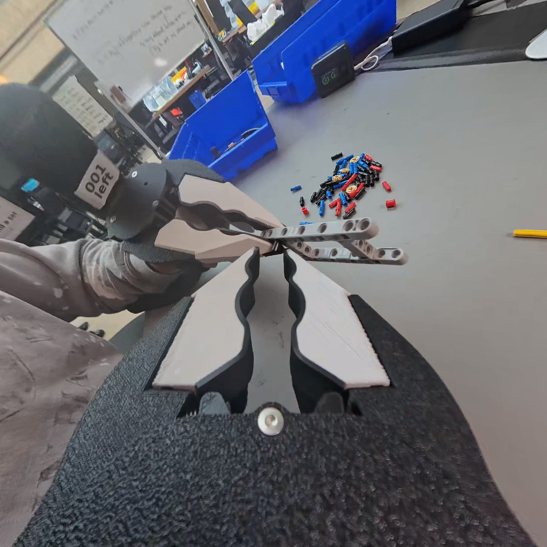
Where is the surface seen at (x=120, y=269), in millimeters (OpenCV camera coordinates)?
(-213, -6, 321)

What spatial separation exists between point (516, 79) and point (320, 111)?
297 millimetres

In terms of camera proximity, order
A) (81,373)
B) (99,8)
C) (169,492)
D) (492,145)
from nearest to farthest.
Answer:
(169,492) → (492,145) → (81,373) → (99,8)

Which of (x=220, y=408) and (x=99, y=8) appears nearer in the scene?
(x=220, y=408)

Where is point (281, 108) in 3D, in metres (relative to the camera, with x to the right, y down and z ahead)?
(0.021, -0.431, 0.599)

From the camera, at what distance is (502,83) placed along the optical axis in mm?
250

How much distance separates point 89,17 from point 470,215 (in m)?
2.621

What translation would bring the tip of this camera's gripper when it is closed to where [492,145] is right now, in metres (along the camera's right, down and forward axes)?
(0.205, -0.106, 0.062)

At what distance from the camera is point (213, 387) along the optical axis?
64mm

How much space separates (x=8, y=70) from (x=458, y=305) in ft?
23.464

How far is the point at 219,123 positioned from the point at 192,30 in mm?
1925

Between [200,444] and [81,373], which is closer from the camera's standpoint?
[200,444]

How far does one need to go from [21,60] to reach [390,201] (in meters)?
6.968

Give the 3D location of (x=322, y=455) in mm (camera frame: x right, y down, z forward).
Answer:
(10, 37, 47)

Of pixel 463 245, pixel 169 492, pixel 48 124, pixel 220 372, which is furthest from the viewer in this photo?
pixel 463 245

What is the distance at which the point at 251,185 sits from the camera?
43.4cm

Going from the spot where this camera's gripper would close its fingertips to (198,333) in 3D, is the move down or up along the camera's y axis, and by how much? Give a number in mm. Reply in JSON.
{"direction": "down", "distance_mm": 35}

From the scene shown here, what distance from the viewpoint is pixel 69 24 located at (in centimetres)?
156.4

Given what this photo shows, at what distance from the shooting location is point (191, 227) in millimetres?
176

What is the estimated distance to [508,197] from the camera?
181 millimetres

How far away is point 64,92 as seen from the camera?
1705 mm

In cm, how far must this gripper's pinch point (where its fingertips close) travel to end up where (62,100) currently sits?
257.1

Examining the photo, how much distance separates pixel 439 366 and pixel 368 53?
648 millimetres

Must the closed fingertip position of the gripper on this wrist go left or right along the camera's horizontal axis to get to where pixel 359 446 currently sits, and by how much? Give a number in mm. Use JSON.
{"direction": "right", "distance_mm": 18}

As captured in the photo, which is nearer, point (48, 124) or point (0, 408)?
point (48, 124)

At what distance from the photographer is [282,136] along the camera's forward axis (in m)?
0.490

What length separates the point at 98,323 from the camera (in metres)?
1.647
